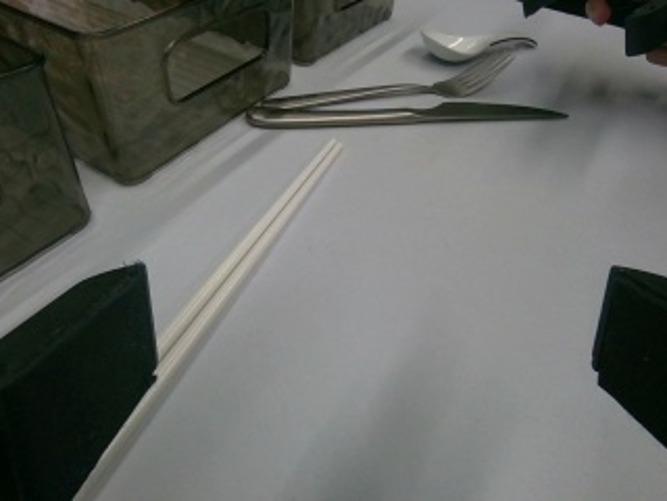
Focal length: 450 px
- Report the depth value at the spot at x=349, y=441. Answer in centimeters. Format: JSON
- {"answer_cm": 15.8}
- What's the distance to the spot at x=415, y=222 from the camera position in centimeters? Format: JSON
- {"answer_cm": 23.8}
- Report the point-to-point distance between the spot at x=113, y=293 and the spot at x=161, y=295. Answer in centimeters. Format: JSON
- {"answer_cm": 12.3}
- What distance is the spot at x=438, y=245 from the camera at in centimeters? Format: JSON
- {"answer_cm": 22.8}
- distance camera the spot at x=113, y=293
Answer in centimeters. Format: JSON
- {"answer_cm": 7.4}
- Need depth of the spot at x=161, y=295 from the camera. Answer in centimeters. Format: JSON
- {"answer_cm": 19.1}
